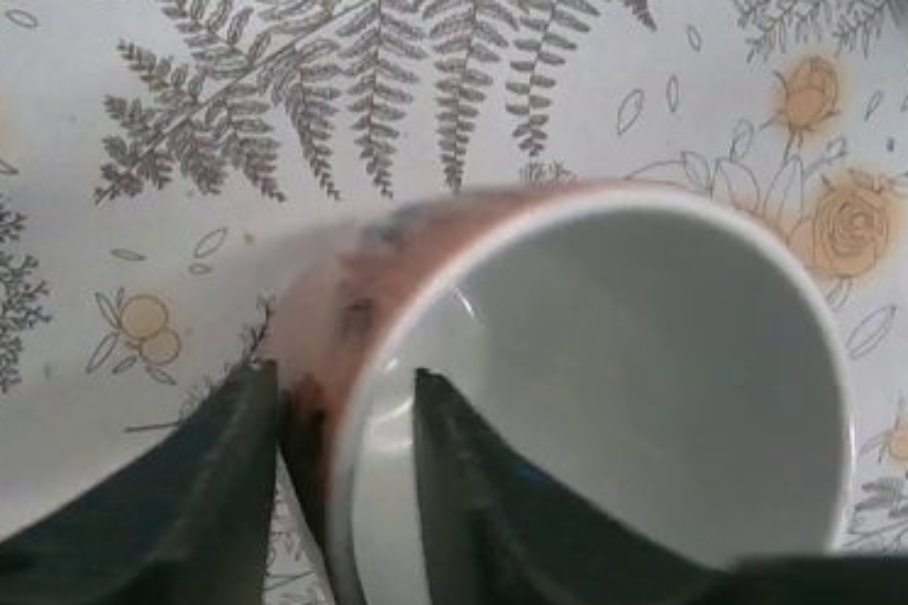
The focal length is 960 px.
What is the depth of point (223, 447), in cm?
10.7
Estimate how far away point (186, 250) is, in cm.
21.0
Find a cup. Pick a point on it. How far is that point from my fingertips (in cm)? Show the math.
Where the fingertips would meet: at (345, 393), depth: about 14.9 cm
Cup: at (630, 328), depth: about 17.2 cm
Forward = object depth - fingertip depth = 17.2 - 14.9 = 2.3 cm
Right of the fingertips: about 5.1 cm
Down from the fingertips: about -0.9 cm
Distance = sqrt(forward^2 + right^2 + down^2) = sqrt(2.3^2 + 5.1^2 + (-0.9)^2) = 5.7 cm
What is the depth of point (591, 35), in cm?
23.3
